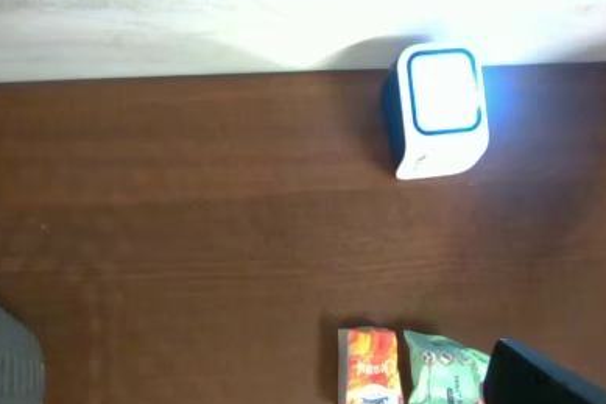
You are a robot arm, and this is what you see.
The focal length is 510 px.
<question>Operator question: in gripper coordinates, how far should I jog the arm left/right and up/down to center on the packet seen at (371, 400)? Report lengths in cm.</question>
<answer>11.9 cm right, 29.6 cm down</answer>
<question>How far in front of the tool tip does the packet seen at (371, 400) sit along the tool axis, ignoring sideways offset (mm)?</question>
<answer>256 mm</answer>
